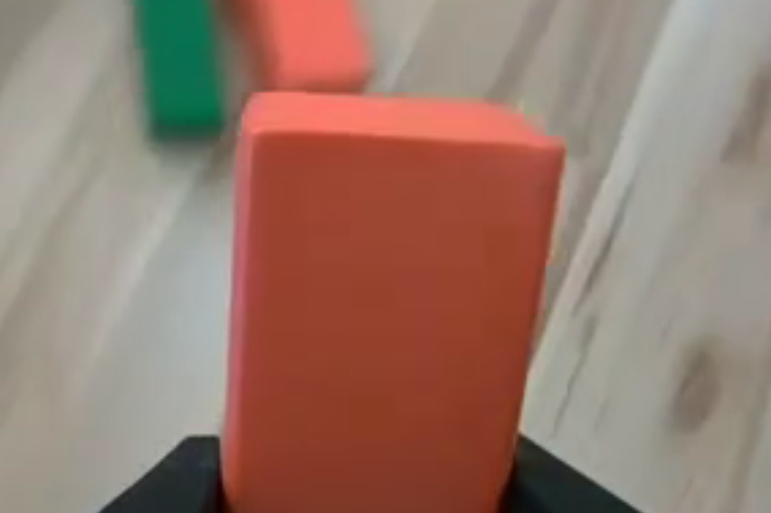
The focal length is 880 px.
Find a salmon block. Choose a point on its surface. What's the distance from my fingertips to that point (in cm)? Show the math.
Where the fingertips would meet: at (350, 481), depth ≈ 11.0 cm
Salmon block: at (400, 188), depth ≈ 7.9 cm
Forward = object depth - fingertip depth = 7.9 - 11.0 = -3.1 cm
Right of the fingertips ≈ 0.2 cm
Down from the fingertips ≈ -3.2 cm
Straight-line distance = √(forward² + right² + down²) = √((-3.1)² + 0.2² + (-3.2)²) = 4.5 cm
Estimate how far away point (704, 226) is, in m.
0.33
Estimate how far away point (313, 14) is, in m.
0.27
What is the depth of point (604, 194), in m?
0.32
